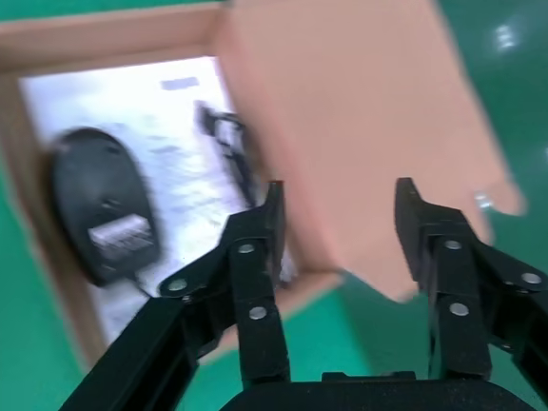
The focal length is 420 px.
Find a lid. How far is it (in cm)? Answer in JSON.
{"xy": [358, 97], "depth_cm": 36.8}
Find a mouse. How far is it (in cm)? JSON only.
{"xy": [100, 206], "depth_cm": 27.3}
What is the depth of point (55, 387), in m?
0.265
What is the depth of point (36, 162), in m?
0.283
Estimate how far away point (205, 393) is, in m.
0.307
